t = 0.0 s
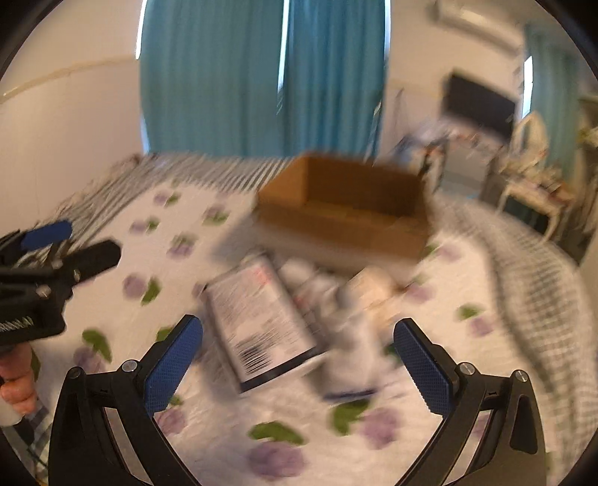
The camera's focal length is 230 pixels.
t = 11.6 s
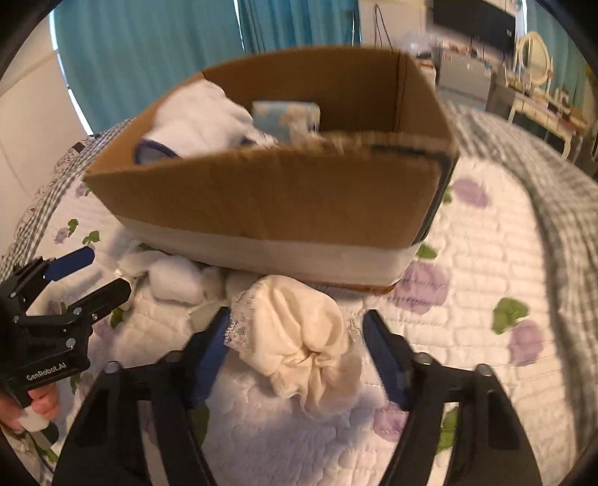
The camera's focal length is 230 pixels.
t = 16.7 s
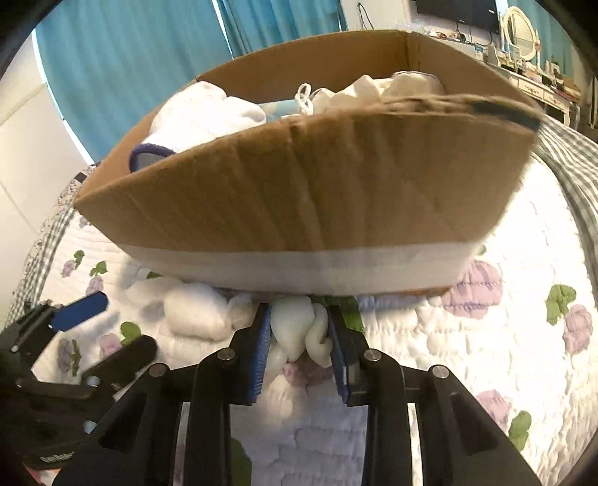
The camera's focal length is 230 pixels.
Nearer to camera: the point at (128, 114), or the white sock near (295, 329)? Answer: white sock near (295, 329)
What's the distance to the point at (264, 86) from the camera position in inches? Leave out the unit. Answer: 7.1
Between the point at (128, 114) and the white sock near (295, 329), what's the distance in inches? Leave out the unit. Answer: 47.8
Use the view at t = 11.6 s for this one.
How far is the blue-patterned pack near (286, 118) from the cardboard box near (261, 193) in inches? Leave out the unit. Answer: 6.3
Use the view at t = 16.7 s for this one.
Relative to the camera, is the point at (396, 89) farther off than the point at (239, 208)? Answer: yes
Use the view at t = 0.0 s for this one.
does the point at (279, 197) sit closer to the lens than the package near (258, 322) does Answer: no
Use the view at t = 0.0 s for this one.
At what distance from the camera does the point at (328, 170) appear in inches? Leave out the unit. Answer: 15.7
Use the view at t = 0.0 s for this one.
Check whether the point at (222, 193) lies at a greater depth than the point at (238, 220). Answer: yes
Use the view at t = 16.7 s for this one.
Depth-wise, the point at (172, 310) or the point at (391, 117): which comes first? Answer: point at (391, 117)
